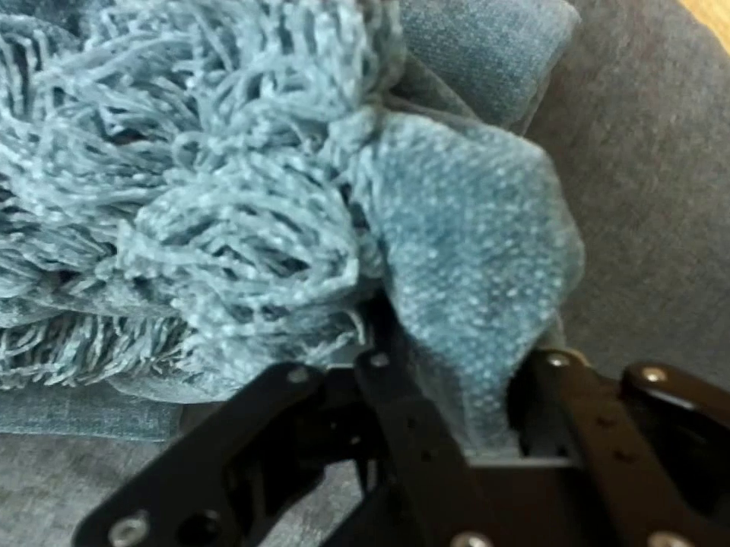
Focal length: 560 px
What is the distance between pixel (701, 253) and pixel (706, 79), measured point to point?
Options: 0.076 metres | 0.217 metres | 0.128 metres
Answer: 0.128 metres
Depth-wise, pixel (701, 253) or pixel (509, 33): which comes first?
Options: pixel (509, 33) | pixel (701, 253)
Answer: pixel (509, 33)
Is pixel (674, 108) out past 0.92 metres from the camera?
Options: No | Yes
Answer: No
